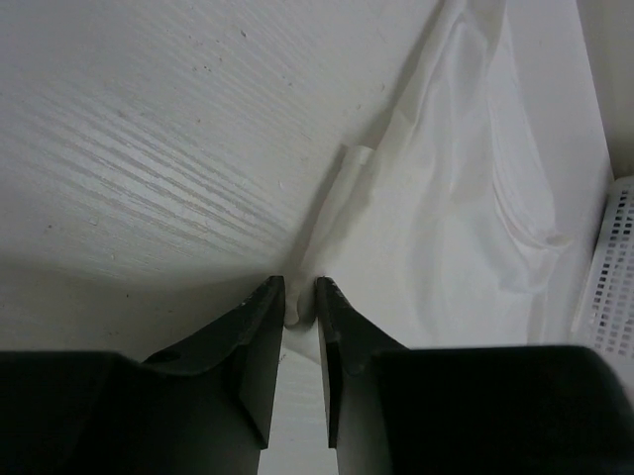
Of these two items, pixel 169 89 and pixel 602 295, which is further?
pixel 602 295

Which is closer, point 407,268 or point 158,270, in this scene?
point 158,270

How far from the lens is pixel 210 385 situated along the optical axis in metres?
0.061

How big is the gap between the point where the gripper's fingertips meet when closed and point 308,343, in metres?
0.037

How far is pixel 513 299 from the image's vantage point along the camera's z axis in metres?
0.354

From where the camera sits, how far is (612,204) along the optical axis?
1.869ft

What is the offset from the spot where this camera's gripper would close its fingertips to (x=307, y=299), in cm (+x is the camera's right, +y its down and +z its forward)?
(0.4, 0.7, 1.4)

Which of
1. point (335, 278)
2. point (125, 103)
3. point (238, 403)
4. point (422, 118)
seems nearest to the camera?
point (238, 403)

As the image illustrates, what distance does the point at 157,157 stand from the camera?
114 mm

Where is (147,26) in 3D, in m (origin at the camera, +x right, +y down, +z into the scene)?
(-0.045, -0.061, 0.107)

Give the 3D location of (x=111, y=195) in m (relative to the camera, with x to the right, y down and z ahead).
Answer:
(-0.055, -0.013, 0.107)

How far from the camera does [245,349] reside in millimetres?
86

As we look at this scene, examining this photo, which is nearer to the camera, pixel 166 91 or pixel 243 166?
pixel 166 91

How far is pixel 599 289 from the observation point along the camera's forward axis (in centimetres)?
54.4

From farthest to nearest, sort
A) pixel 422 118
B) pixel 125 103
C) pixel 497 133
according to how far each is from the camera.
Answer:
pixel 497 133 > pixel 422 118 > pixel 125 103

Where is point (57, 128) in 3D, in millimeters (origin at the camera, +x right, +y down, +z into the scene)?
(-63, -29, 96)

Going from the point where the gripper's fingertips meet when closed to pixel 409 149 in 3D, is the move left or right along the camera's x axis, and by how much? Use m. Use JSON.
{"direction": "right", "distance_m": 0.057}

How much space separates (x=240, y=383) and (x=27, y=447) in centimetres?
5.5

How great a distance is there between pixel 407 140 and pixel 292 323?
11.1 cm

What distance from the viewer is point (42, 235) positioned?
0.097 metres

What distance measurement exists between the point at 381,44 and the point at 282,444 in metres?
0.186

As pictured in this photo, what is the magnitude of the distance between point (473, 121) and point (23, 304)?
0.250 m

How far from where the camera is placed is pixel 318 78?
15.2cm

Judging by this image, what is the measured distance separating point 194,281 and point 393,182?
0.375 ft

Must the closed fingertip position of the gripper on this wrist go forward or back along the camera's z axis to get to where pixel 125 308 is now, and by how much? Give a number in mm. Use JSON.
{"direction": "back", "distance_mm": 35}

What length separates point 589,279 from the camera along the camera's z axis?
56.0 centimetres

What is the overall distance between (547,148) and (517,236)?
0.309ft
